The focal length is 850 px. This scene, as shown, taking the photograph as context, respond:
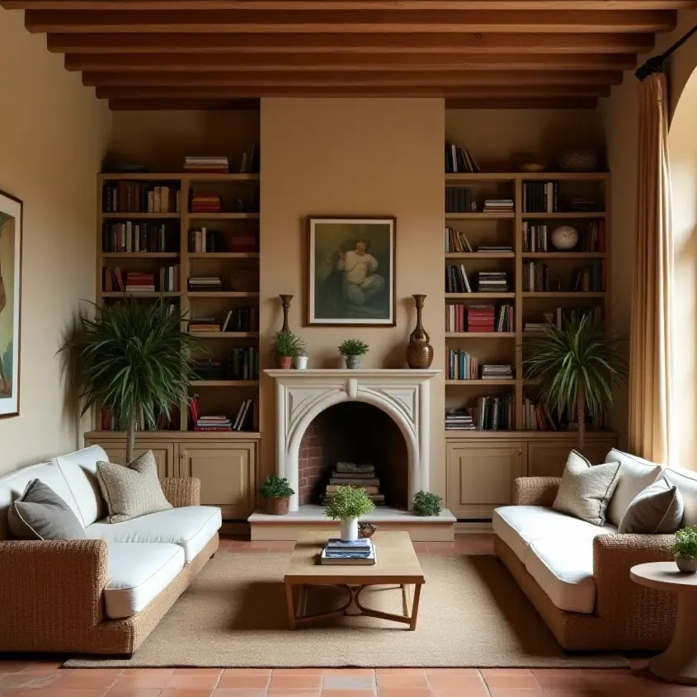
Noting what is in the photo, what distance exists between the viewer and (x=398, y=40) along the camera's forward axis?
603 centimetres

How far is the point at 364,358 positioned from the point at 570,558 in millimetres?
3144

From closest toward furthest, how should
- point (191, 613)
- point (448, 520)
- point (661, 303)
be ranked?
1. point (191, 613)
2. point (661, 303)
3. point (448, 520)

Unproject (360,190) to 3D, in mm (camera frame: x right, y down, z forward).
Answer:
(106, -1338, 7279)

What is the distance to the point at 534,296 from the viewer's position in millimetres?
7442

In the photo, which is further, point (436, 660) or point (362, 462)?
point (362, 462)

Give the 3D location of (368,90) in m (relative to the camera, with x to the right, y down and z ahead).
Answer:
(0.17, -2.16, 7.18)

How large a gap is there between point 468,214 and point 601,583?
4.03 metres

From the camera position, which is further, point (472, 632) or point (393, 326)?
point (393, 326)

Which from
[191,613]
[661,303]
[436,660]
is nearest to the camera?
[436,660]

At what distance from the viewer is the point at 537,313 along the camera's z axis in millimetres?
7590

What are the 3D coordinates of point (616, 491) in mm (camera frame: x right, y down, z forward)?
(1711, 911, 5404)

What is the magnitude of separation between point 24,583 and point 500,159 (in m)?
5.50

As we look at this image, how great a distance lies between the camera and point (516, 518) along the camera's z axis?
18.2 feet

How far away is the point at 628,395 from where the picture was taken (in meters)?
6.55

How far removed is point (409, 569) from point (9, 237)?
3.22m

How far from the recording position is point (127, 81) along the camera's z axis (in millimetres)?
6872

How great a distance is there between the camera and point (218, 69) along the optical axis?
655 cm

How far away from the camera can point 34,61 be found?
5915 millimetres

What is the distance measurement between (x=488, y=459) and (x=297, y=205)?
8.82 feet

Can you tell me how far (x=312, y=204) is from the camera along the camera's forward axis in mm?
7257

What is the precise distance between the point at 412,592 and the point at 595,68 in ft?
13.4
